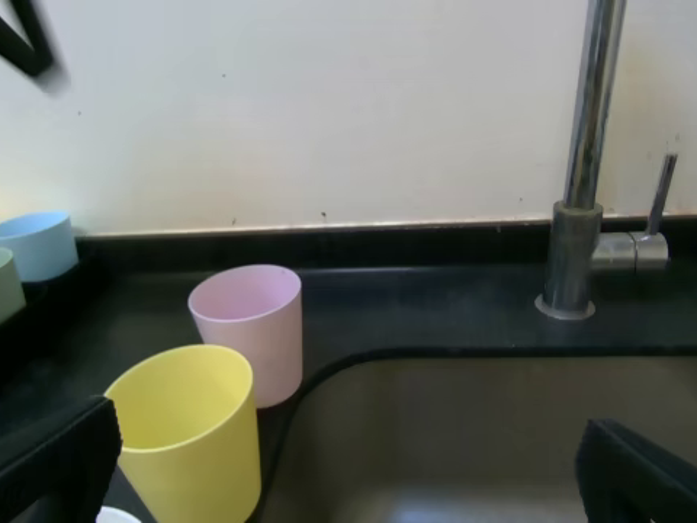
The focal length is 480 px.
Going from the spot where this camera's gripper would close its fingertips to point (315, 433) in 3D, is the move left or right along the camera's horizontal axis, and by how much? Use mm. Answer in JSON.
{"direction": "left", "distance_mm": 24}

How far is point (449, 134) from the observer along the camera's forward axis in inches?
17.95

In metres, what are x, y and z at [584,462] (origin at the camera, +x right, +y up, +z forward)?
(0.049, -0.042, 0.098)

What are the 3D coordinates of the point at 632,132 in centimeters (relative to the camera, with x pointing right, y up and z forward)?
(27.0, 12.2, 45.0)

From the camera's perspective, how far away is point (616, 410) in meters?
0.354

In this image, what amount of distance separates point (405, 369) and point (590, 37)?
271 millimetres

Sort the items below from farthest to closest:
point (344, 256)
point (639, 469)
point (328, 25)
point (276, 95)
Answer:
point (344, 256) → point (276, 95) → point (328, 25) → point (639, 469)

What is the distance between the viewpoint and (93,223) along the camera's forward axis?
0.532m

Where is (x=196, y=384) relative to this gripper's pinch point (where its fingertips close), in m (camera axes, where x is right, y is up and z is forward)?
(-0.086, -0.038, 0.169)

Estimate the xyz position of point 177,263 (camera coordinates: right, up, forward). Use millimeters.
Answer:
(-190, -2, 529)

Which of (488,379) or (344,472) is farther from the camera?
(488,379)

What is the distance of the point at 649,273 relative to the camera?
390 mm

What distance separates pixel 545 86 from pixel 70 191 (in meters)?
0.496

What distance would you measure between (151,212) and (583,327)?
44.1 cm

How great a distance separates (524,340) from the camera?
375 mm

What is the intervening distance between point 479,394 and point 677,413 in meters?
0.149

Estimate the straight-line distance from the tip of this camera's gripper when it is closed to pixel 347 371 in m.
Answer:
0.272

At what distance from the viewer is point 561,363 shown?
1.199 ft

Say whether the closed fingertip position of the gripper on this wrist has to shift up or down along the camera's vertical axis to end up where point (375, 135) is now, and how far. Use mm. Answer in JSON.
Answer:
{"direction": "up", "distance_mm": 153}

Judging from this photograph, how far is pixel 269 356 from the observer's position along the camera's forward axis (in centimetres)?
30.9

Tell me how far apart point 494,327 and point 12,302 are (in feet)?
1.345

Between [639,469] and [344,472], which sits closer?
[639,469]

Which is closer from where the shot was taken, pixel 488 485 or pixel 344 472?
pixel 488 485

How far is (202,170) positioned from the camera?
1.614ft

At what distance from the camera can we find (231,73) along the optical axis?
0.448 m

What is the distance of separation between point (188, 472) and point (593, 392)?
302 millimetres

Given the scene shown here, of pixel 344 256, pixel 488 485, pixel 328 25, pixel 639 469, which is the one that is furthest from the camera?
pixel 344 256
